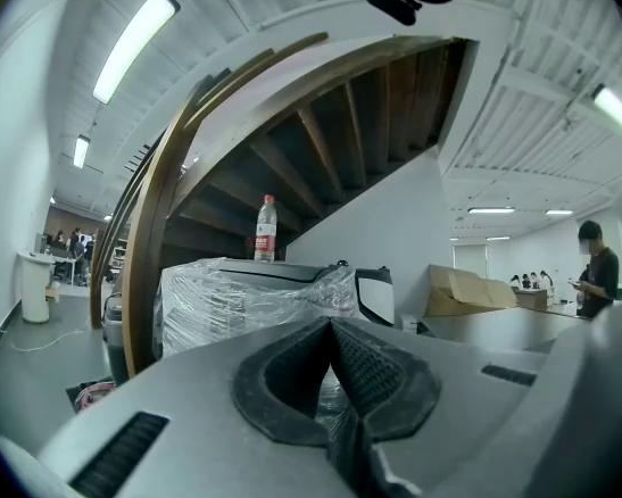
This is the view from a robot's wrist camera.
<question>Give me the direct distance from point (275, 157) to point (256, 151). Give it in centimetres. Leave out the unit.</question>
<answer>16.1</answer>
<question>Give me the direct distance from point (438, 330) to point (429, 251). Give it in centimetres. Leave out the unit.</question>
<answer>112.3</answer>
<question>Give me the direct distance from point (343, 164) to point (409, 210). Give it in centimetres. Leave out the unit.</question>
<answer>81.0</answer>
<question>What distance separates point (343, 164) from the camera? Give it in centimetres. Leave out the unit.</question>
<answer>125.0</answer>
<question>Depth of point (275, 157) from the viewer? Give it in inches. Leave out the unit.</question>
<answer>34.4</answer>
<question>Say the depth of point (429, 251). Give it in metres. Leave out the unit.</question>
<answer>1.415</answer>
